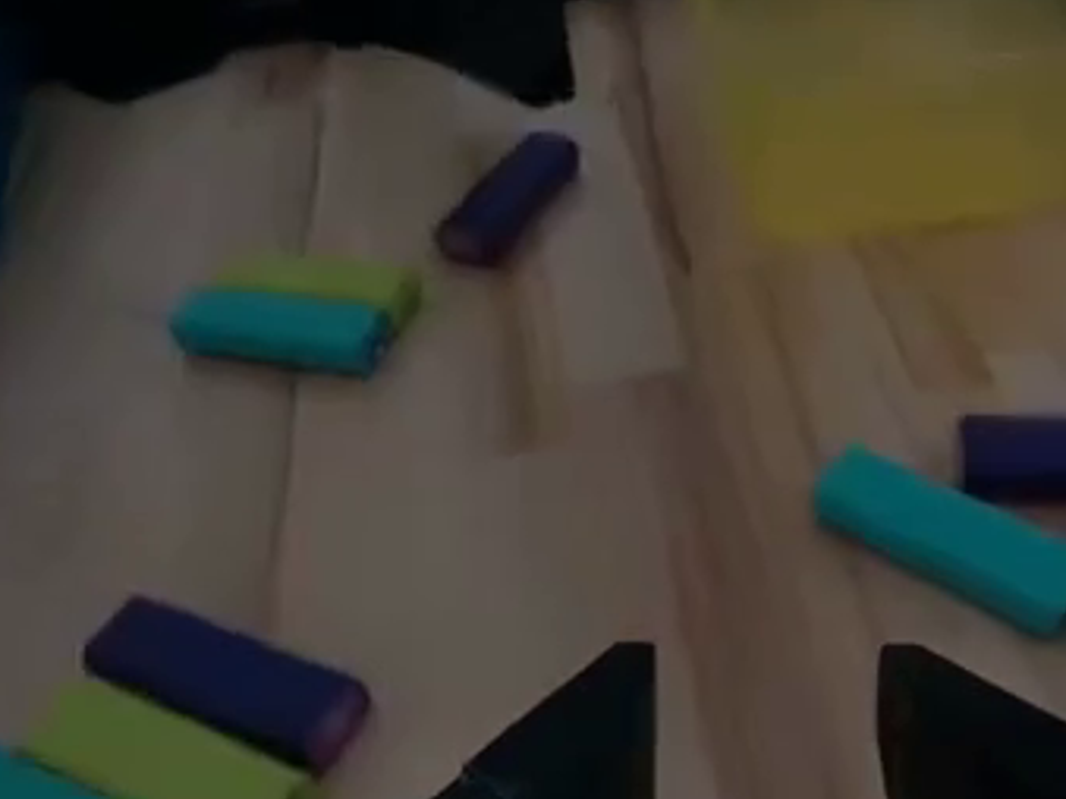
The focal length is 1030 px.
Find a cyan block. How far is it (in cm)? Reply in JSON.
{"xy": [954, 539], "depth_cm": 27.4}
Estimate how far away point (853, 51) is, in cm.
44.8
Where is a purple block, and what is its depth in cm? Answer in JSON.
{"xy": [1036, 457], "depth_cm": 29.1}
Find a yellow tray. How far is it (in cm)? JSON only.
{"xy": [960, 80], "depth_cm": 34.3}
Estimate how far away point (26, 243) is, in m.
0.426
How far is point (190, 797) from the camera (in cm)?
23.9
